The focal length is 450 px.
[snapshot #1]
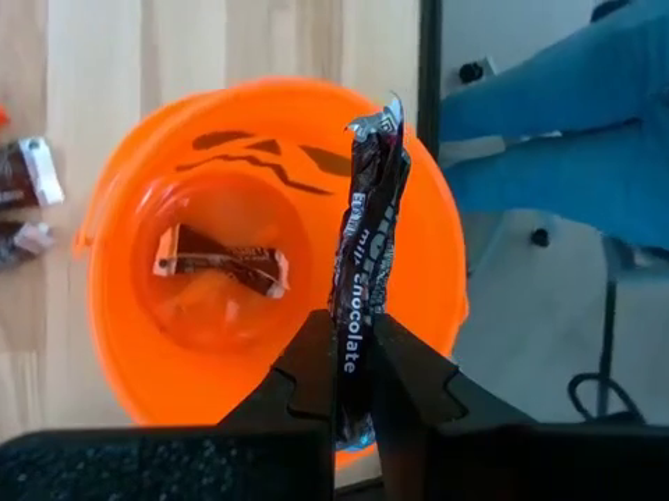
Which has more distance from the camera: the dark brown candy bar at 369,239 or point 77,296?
Point 77,296
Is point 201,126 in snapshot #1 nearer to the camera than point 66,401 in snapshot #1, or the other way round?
Point 201,126 in snapshot #1
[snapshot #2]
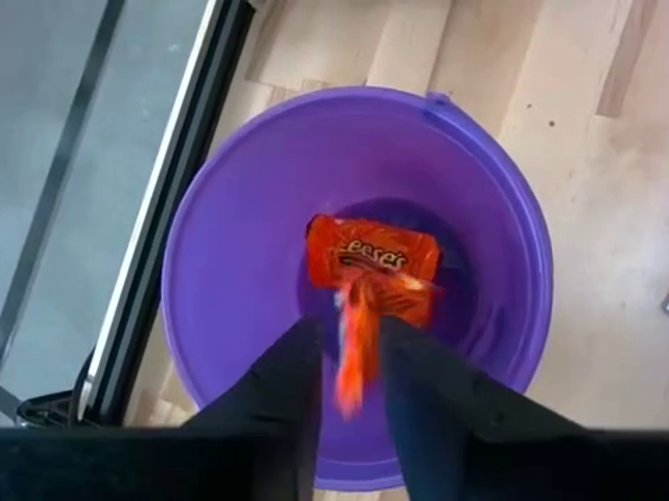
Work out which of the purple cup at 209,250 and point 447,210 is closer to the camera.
The purple cup at 209,250
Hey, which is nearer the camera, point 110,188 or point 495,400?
Point 495,400
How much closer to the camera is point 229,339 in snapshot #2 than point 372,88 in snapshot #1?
0.100 meters
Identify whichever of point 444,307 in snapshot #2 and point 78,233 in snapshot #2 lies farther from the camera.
Point 78,233 in snapshot #2
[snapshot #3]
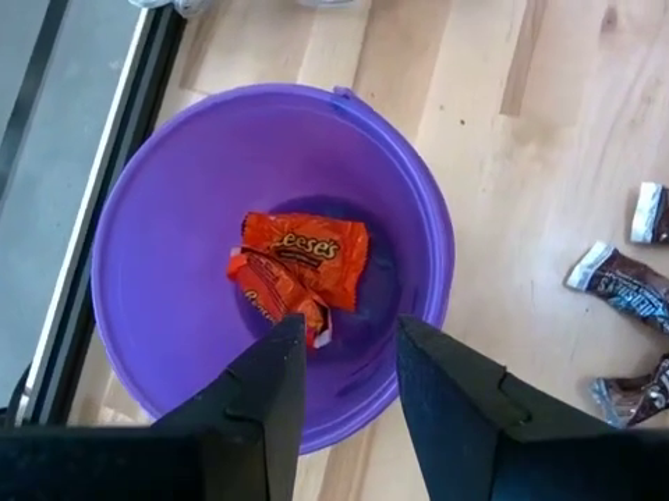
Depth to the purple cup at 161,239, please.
About 0.217 meters
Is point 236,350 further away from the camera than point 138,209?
Yes
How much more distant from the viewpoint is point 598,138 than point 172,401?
About 0.084 meters
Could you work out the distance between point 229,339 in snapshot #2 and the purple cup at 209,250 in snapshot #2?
About 0.043 meters
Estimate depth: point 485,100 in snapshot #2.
About 0.271 meters
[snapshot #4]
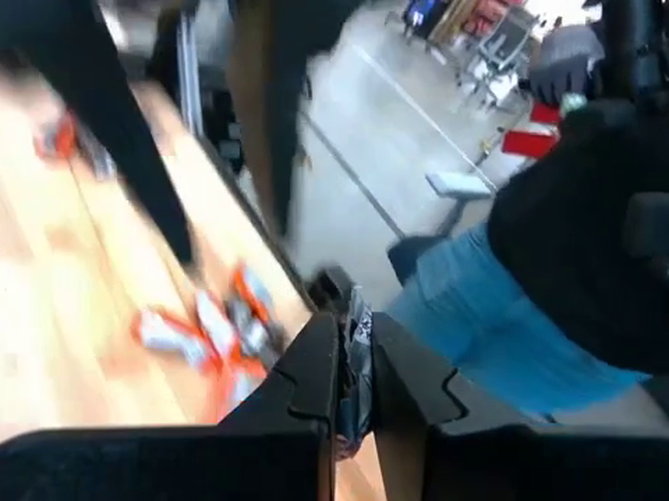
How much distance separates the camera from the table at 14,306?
About 0.339 meters
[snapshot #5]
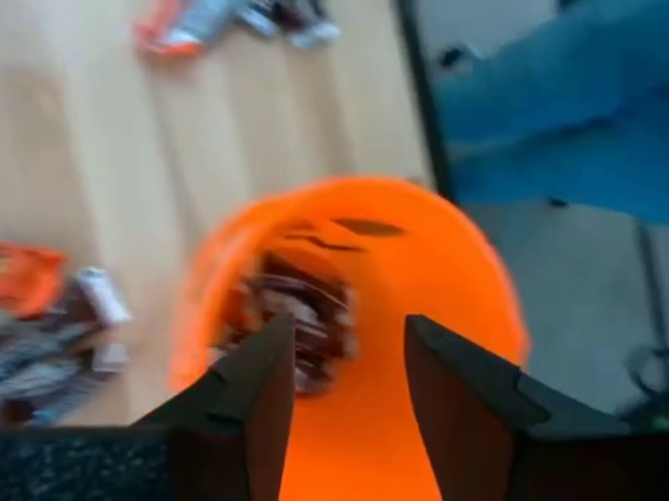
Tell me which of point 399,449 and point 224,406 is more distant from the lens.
Point 399,449
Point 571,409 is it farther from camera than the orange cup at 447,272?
No
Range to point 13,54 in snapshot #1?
About 0.208 meters
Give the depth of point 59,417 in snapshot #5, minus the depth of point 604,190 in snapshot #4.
-0.420 meters
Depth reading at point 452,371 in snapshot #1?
About 0.077 meters
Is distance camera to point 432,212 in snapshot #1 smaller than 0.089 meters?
No
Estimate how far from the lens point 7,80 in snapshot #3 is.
About 1.477 meters
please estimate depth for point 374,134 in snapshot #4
About 3.283 meters
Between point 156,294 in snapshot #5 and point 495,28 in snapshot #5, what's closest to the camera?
Point 156,294 in snapshot #5
